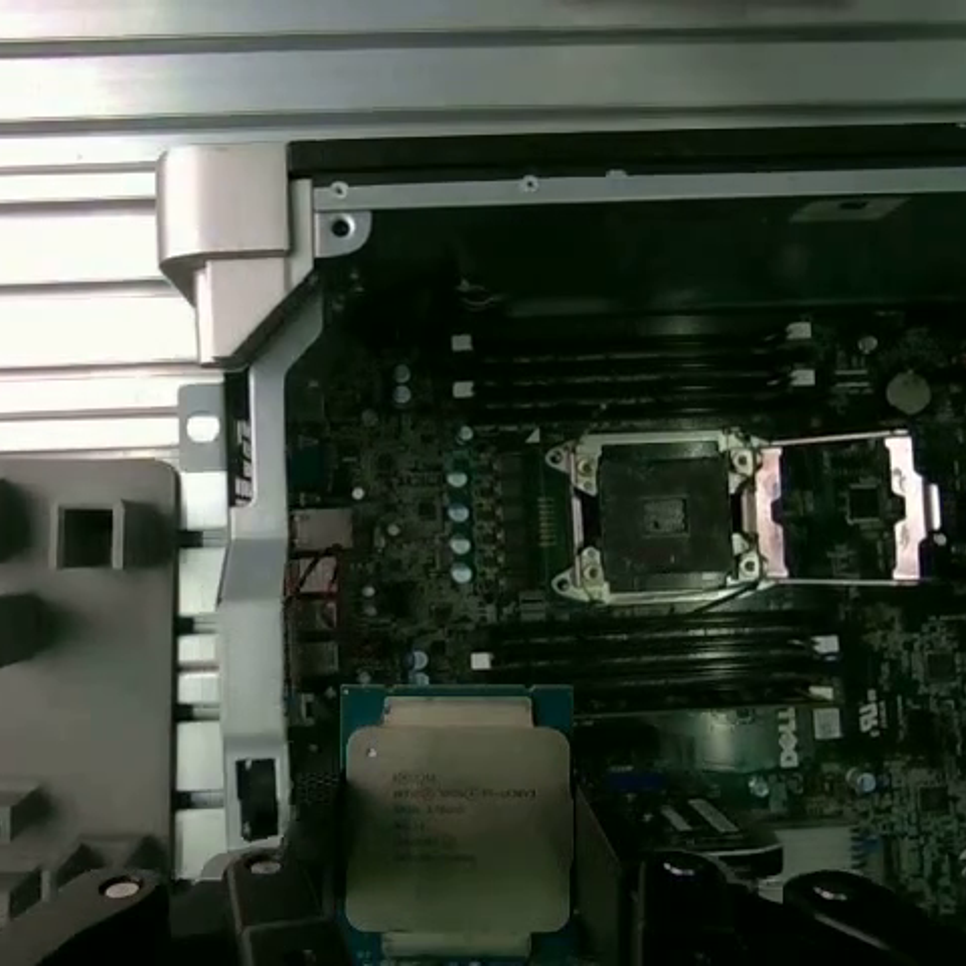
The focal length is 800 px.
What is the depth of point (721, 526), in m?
0.351
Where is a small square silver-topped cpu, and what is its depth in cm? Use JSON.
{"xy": [459, 810], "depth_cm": 14.9}
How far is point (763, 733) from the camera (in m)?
0.350
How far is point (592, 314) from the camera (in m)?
0.356
